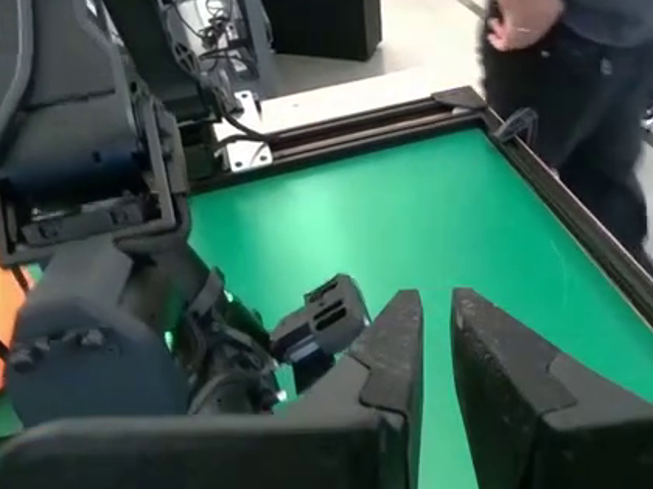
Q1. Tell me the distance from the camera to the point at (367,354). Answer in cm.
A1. 7.5

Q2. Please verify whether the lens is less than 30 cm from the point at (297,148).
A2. No

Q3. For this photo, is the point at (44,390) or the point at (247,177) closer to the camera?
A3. point at (44,390)

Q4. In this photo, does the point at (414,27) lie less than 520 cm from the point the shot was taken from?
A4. Yes

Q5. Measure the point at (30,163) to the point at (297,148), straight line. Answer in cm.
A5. 44.1

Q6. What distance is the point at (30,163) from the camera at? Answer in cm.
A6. 23.2

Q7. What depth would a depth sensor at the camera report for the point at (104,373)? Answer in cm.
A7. 20.3

